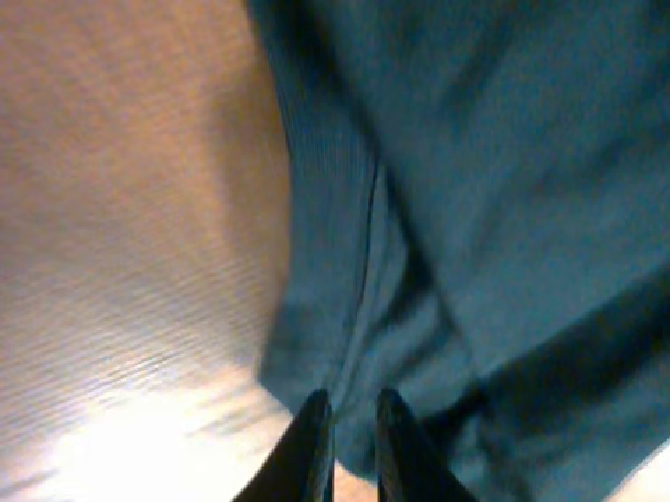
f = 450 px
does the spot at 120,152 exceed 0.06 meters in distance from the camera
yes
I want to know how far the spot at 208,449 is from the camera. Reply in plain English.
From where the picture was taken, the spot at 208,449 is about 0.133 meters away.
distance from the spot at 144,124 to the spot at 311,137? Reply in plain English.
The spot at 144,124 and the spot at 311,137 sit about 0.038 meters from each other.
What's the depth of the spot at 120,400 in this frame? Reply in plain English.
The camera depth at the spot at 120,400 is 0.125 meters.
